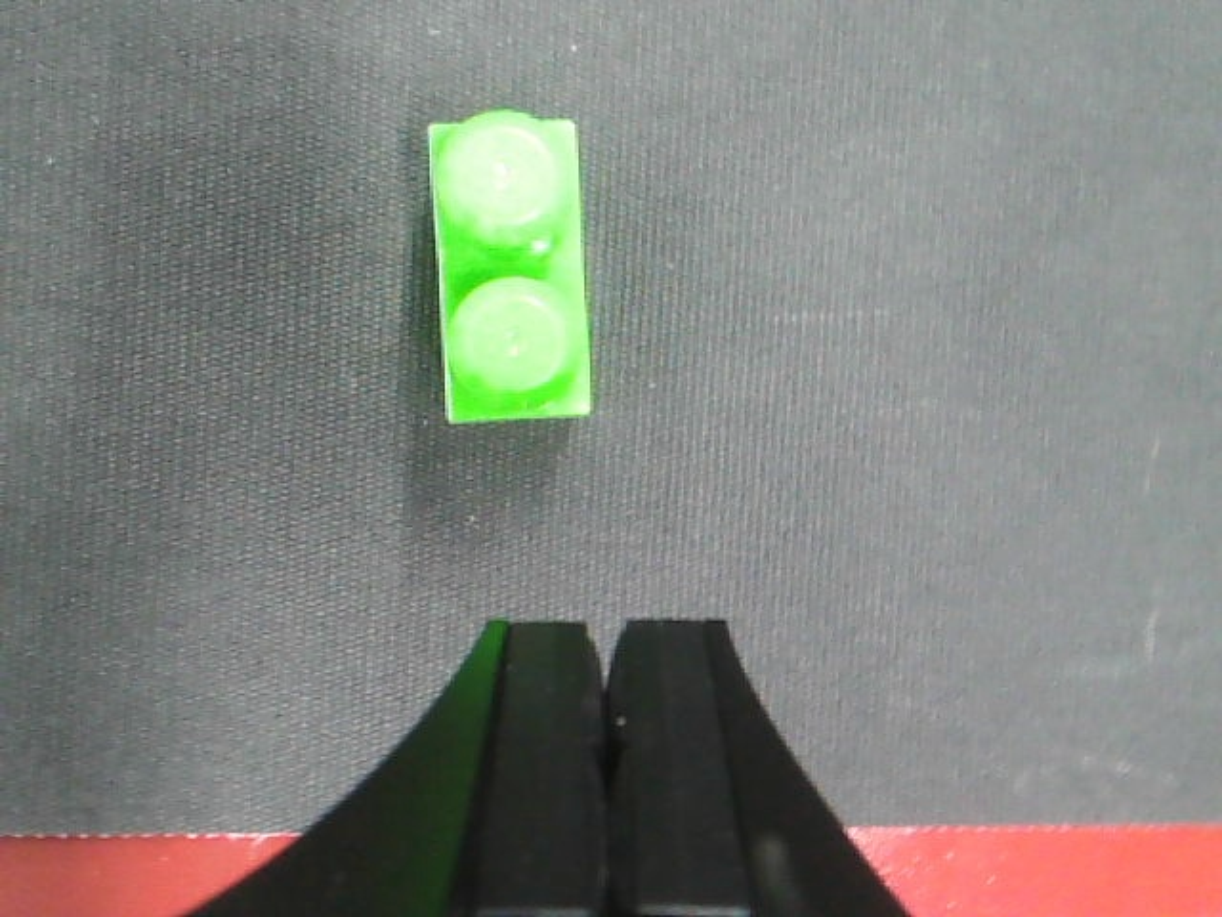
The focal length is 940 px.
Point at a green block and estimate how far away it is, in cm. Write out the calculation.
Position in the image: (506, 182)
Edges: (501, 111), (520, 418)
Size in the image = sqrt((520 - 501)^2 + (418 - 111)^2) = 308 px
Actual size ≈ 6.2 cm
Depth = focal length * actual size / size in the image = 940 * 6.2 / 308 = 18.9 cm
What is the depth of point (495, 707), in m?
0.092
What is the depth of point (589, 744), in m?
0.087
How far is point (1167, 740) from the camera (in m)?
0.257
